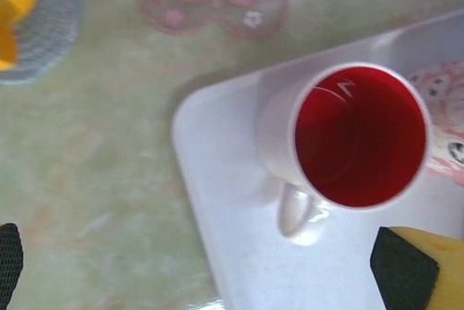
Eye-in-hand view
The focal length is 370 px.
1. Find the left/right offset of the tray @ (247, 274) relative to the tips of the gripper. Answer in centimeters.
Lining my fingers up with the tray @ (247, 274) takes a sideways move of 3.9 centimeters right.
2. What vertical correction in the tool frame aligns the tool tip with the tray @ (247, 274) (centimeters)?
In the eye-in-hand camera, the up/down gap between the gripper's aim and the tray @ (247, 274) is 17.1 centimeters down.
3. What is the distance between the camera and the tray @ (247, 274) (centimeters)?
The camera is separated from the tray @ (247, 274) by 27.4 centimeters.
